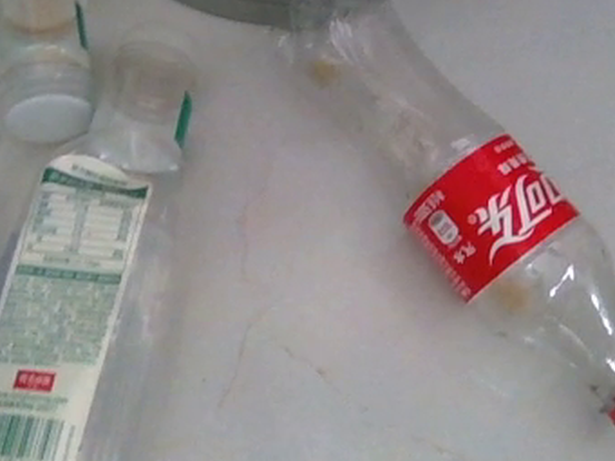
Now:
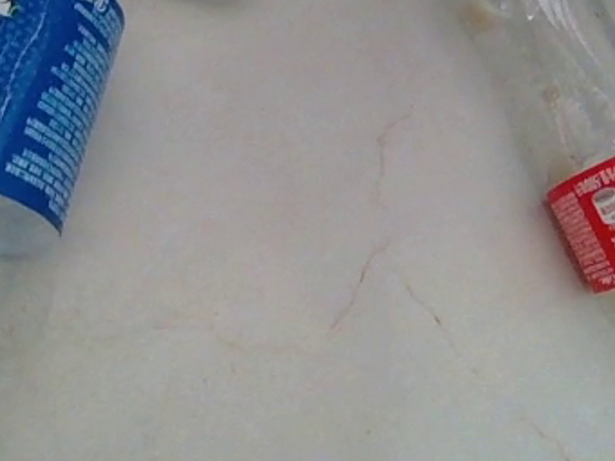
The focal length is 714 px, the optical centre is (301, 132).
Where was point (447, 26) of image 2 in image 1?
[292, 90]
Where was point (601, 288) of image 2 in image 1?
[465, 300]
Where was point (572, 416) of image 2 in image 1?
[469, 424]
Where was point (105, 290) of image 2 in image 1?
out of view
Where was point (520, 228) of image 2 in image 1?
[391, 261]
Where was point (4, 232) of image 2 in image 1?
out of view
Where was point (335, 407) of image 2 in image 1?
out of view
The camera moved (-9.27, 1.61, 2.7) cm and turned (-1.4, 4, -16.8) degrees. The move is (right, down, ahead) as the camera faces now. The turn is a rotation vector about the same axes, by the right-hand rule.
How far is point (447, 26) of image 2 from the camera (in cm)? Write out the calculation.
Same point in image 1: (292, 90)
Lens distortion: small
Without the rotation = (292, 90) rotated by (1.4, -4, 16.8) degrees = (258, 64)
Disparity in x = 258 − 447 = -189 px
Pixels from centre = 258 − 301 = -43 px
Depth = (focal length × move right − pixels from centre × move ahead) ÷ disparity = (714 × (-9.27) − (-43) × 2.7) ÷ (-189) = (-6618.78 − (-116.1)) ÷ (-189) = -6502.68 ÷ (-189) = 34.4 cm
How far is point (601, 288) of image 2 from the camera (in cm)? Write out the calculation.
Same point in image 1: (465, 300)
Lens distortion: small
Without the rotation = (465, 300) rotated by (1.4, -4, 16.8) degrees = (361, 312)
Disparity in x = 361 − 601 = -240 px
Pixels from centre = 361 − 301 = 60 px
Depth = (focal length × move right − pixels from centre × move ahead) ÷ disparity = (714 × (-9.27) − 60 × 2.7) ÷ (-240) = (-6618.78 − 162) ÷ (-240) = -6780.78 ÷ (-240) = 28.3 cm
